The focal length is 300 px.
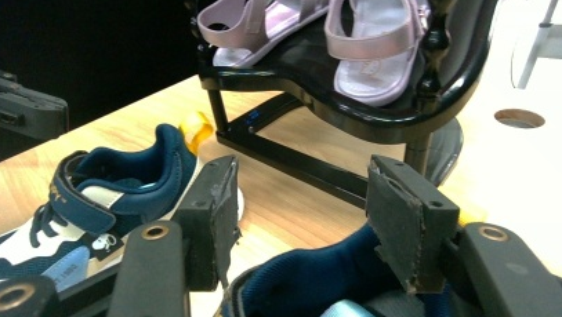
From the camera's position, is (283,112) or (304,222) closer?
(304,222)

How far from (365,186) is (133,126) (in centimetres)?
37.9

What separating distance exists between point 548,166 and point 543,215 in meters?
0.073

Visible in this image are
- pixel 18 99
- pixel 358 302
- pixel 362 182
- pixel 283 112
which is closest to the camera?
pixel 358 302

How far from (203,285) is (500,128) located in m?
0.392

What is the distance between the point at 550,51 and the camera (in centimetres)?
131.2

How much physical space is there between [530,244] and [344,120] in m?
0.171

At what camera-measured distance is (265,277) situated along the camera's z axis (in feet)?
0.423

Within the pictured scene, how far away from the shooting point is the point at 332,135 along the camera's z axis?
380mm

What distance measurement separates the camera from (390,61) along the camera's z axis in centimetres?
22.0

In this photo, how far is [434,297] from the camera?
0.097 meters

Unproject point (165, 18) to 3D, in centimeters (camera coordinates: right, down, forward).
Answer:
(-42.6, -51.6, 109.6)

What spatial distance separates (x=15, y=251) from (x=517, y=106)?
1.757ft

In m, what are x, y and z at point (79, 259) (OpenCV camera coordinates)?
(-0.144, 0.073, 0.210)

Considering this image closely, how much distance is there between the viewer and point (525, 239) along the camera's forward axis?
23.2 cm

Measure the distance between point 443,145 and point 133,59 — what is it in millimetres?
1061

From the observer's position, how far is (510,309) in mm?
47

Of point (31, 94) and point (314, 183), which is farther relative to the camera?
point (314, 183)

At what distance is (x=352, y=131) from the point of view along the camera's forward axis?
0.719 feet

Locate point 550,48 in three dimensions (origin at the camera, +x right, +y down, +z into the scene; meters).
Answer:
(1.159, -0.473, 1.307)

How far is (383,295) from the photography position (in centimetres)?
16.3

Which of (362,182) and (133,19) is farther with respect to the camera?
(133,19)

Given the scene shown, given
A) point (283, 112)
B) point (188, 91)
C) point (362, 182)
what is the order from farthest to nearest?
point (188, 91)
point (283, 112)
point (362, 182)
